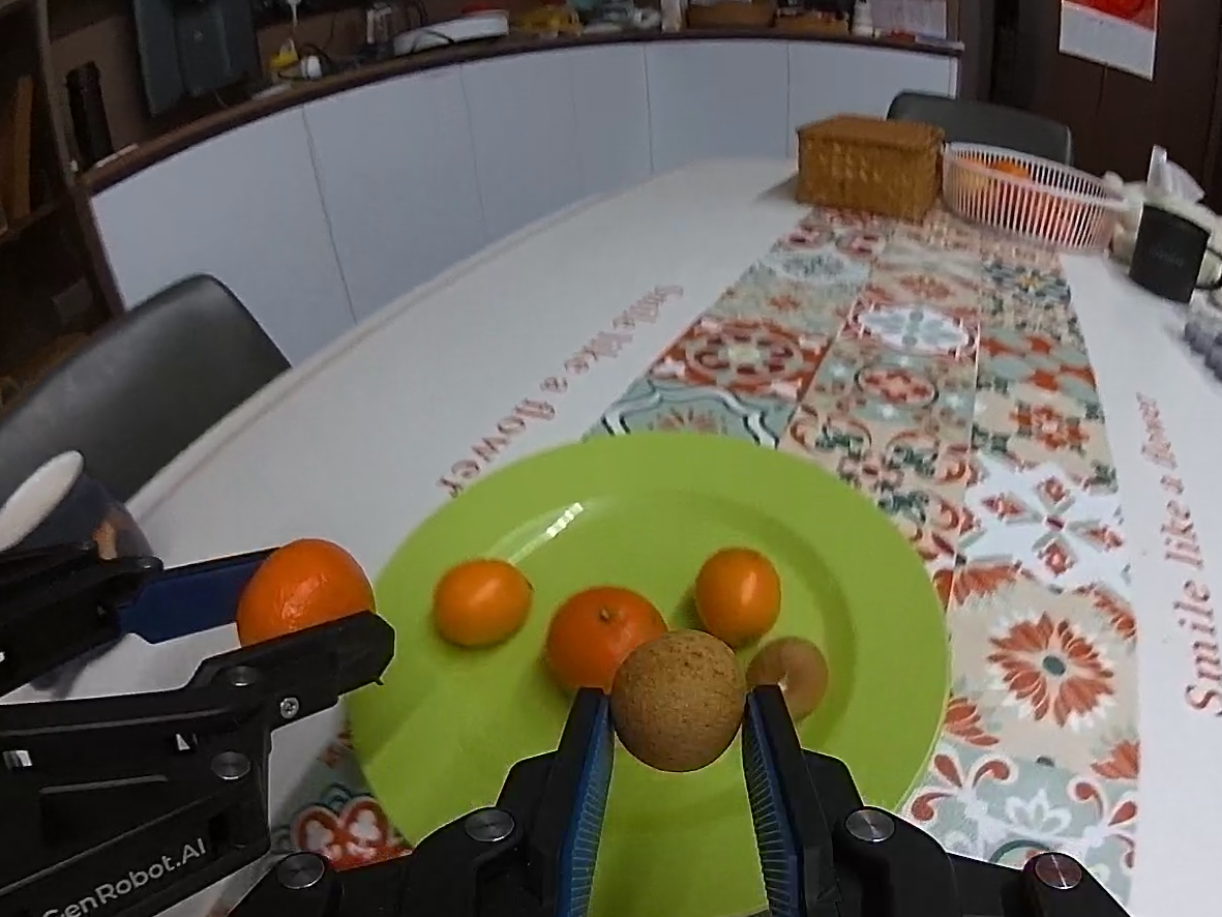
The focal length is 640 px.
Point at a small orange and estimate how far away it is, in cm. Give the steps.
Position in the image: (481, 598)
Endpoints: (482, 559), (482, 646)
Size in the image = 646 − 559 = 87 px
Real size ≈ 3.2 cm
Depth = focal length × real size / size in the image = 640 × 3.2 / 87 = 23.5 cm
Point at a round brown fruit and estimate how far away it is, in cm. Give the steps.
Position in the image: (677, 691)
Endpoints: (678, 630), (678, 771)
Size in the image = 771 − 630 = 141 px
Real size ≈ 2.6 cm
Depth = focal length × real size / size in the image = 640 × 2.6 / 141 = 11.8 cm
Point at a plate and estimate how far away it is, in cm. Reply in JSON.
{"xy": [636, 509], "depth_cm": 28.2}
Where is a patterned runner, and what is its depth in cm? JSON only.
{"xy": [918, 360], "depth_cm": 39.1}
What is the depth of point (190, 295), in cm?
39.8
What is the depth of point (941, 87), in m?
1.267
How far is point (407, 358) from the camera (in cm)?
43.1
